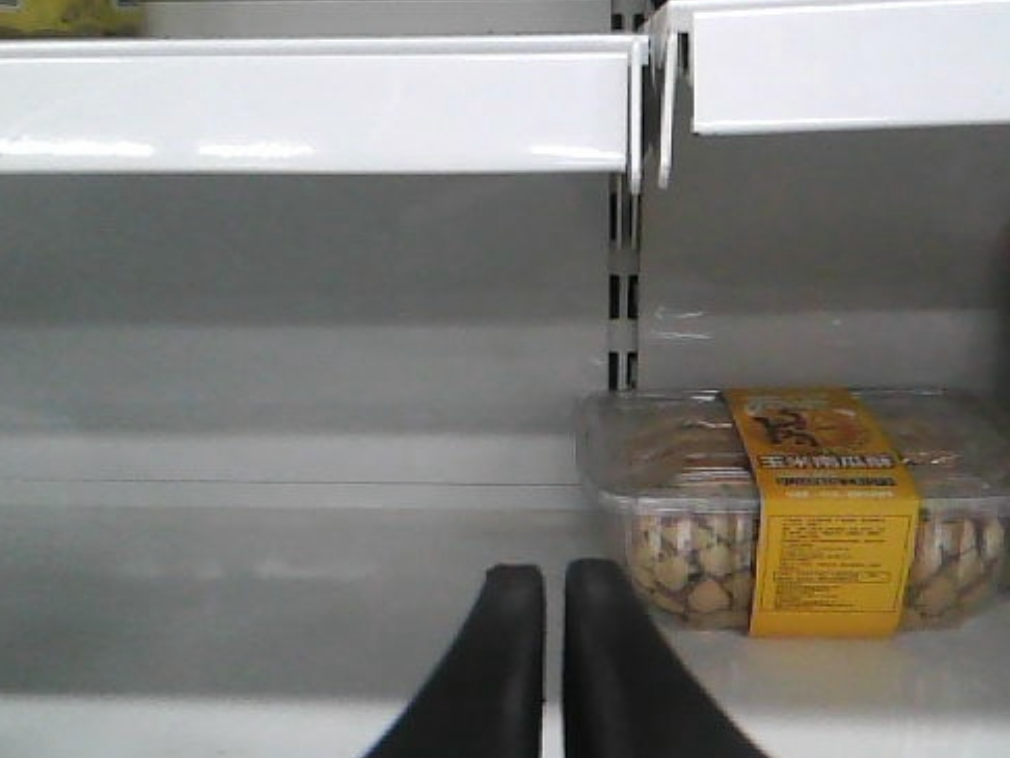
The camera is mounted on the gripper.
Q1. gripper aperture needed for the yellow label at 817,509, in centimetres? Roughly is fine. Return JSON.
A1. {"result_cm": 7}

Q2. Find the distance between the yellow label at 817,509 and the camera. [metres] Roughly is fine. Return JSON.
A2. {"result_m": 0.48}

